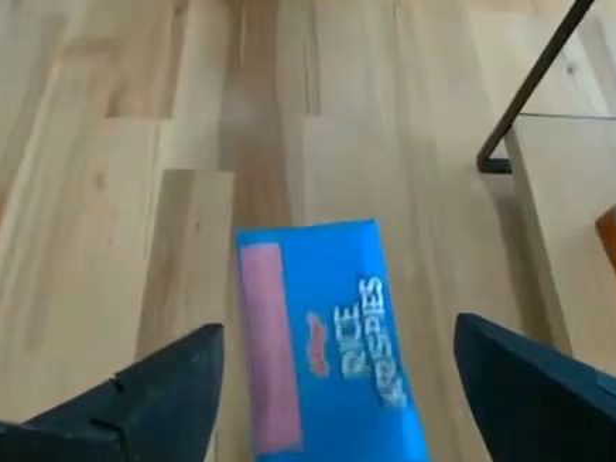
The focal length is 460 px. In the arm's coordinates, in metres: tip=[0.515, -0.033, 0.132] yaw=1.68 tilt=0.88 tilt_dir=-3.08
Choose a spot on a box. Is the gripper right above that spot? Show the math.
Box: pixel (324, 352)
Going straight down, the gripper lands at: (334, 348)
Error right in the image ≈ -0.003 m
Error up in the image ≈ -0.001 m
Image right, in the arm's axes = (cos(yaw), sin(yaw)) = (cos(1.68), sin(1.68)) = (-0.109, 0.994)
Image up, in the arm's axes = (-sin(yaw), cos(yaw)) = (-0.994, -0.109)
Move = error right * image right + error up * image up = -0.003 * (-0.109, 0.994) + (-0.001) * (-0.994, -0.109) = (0.001, -0.003) m
Target = tip + move = (0.515, -0.033) + (0.001, -0.003) = (0.516, -0.036) m
Length of the move = sqrt(0.001^2 + (-0.003)^2) = 0.003 m
Lined up (within 0.02 m)? 0.003 < 0.02, so yes
